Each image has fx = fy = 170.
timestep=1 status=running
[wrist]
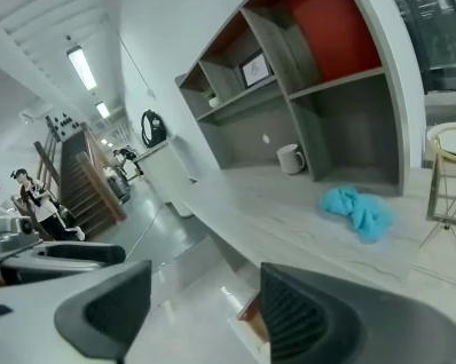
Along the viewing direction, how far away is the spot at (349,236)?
12.6 inches

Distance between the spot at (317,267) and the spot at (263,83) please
19.1 inches

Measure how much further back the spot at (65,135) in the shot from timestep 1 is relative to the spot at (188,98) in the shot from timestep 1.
126.5 inches

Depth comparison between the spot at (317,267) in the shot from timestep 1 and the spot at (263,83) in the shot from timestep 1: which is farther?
The spot at (263,83) in the shot from timestep 1

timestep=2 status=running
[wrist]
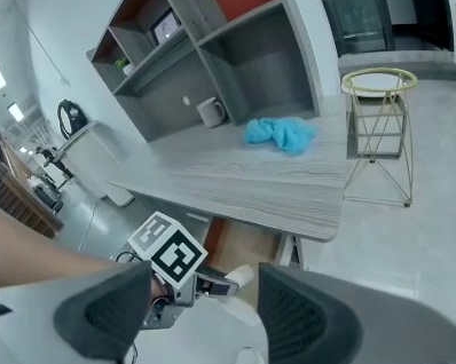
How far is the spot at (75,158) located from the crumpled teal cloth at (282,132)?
61.4 inches

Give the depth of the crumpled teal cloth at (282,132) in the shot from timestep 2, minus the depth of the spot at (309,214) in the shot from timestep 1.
-3.0 inches

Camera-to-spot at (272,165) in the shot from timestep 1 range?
31.7 inches

